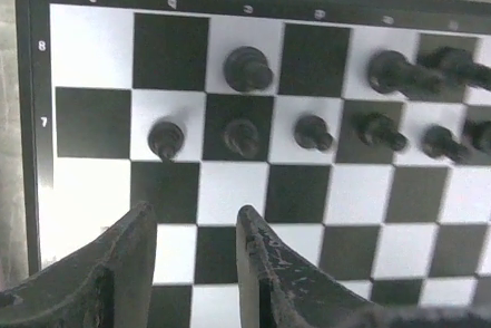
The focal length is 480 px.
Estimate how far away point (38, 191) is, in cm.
21.3
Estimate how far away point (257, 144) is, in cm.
22.0
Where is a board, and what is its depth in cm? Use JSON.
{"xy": [423, 228], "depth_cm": 24.9}
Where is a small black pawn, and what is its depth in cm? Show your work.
Location: (440, 146)
Opposite edges: (425, 136), (466, 157)
Span in pixels = √((466 - 425)² + (157 - 136)²) = 46 px
Real span ≈ 2.2 cm
Depth = focal length · real span / span in pixels = 480 · 2.2 / 46 = 23.0 cm
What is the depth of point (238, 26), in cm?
20.3
